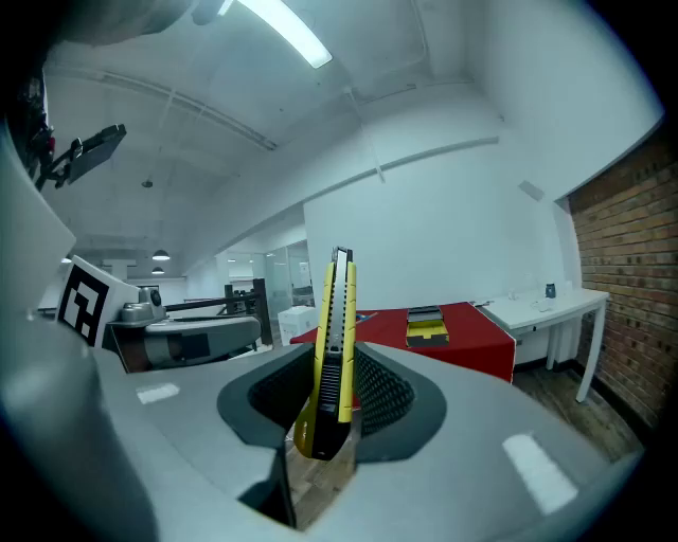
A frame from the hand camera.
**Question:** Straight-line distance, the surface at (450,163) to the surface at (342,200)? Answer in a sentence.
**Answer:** The actual distance between the surface at (450,163) and the surface at (342,200) is close to 1.19 m.

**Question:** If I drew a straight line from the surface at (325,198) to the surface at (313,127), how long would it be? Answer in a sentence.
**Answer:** A string stretched from the surface at (325,198) to the surface at (313,127) would measure 1.30 m.

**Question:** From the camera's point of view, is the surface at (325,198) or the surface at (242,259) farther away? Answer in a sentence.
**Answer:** Between the surface at (242,259) and the surface at (325,198), the one lying at greater depth is the surface at (242,259).

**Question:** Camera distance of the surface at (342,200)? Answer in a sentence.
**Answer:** The z-distance from the camera to the surface at (342,200) is 1.75 m.

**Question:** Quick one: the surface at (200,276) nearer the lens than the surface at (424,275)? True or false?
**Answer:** False.

